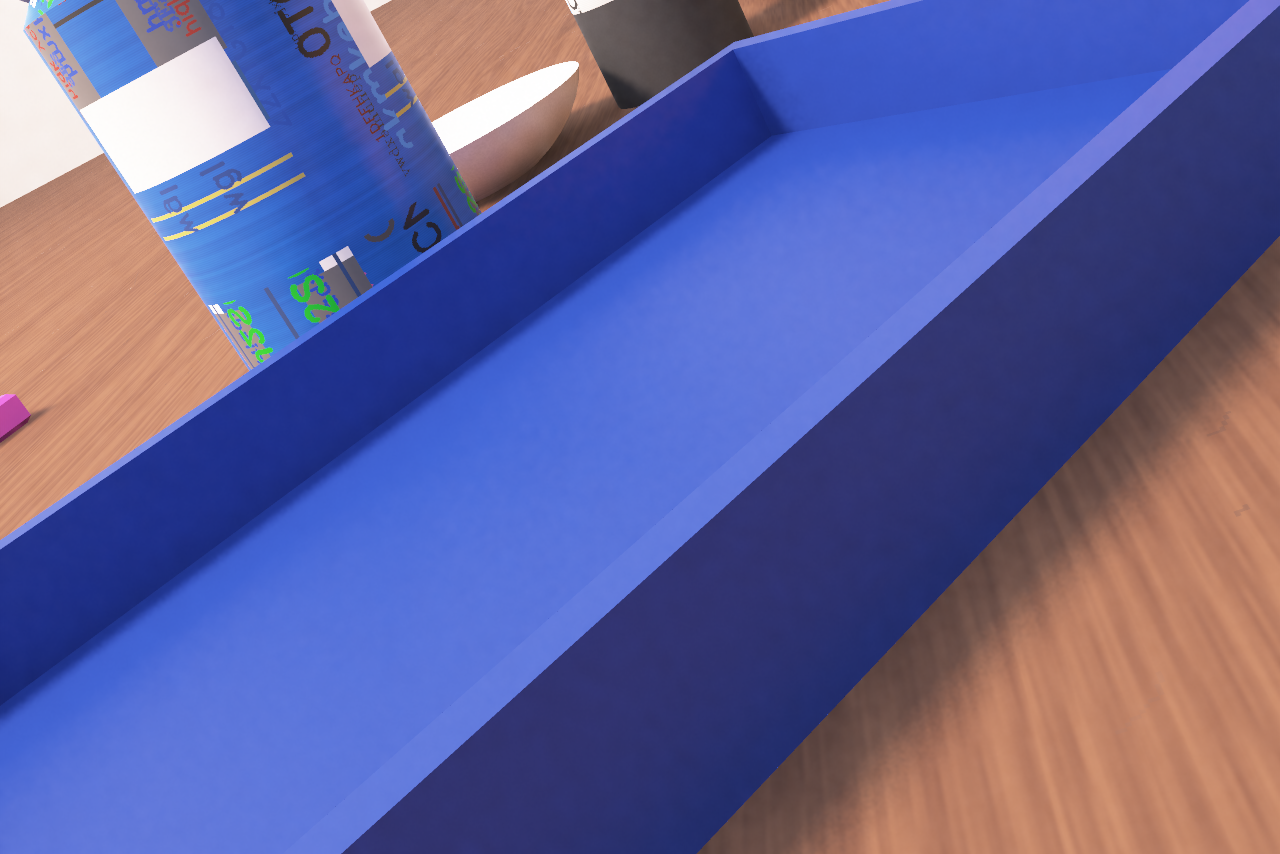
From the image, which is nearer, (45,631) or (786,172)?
(45,631)

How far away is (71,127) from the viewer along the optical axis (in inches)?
121.78

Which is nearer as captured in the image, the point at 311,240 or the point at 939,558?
the point at 939,558

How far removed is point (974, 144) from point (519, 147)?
0.228m

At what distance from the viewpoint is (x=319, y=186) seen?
328mm

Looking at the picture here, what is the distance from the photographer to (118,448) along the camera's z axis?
42.1cm

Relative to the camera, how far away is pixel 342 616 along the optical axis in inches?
8.79

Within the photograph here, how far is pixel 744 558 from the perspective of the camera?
0.139 metres

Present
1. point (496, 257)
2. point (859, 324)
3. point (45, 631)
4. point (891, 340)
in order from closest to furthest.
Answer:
point (891, 340) < point (859, 324) < point (45, 631) < point (496, 257)

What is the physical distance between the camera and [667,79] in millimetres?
497

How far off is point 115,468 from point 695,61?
0.294m

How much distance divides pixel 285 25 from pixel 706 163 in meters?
0.112

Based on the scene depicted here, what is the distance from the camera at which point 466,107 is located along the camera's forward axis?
0.553 meters

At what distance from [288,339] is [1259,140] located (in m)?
0.239

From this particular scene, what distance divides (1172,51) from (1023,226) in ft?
0.408

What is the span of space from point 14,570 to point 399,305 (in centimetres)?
9.9

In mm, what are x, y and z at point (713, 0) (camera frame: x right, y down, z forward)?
(27, -159, 493)

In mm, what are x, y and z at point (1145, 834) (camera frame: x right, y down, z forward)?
(44, 35, 114)

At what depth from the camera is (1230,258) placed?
0.186 meters

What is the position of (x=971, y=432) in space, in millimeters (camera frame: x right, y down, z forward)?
(40, 1, 158)

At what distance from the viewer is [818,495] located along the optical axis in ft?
0.474

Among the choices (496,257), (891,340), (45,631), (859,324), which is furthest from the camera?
(496,257)

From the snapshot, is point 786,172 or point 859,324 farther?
point 786,172
